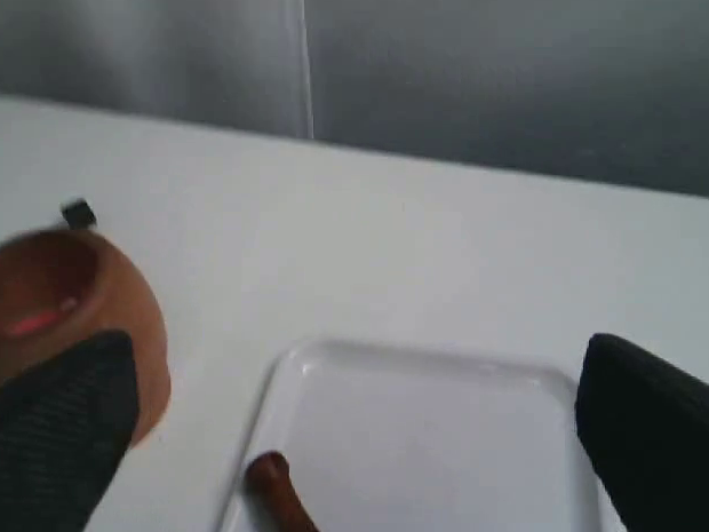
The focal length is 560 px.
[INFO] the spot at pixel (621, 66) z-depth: 0.525m.
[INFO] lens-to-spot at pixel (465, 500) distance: 0.316m.
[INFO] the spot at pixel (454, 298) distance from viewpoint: 0.406m.
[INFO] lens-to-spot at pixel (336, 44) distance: 0.589m.
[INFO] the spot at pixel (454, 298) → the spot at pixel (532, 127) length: 0.273m.
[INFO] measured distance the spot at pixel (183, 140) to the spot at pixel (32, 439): 0.497m.
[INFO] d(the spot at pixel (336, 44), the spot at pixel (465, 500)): 0.461m.
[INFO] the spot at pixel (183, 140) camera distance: 0.546m.
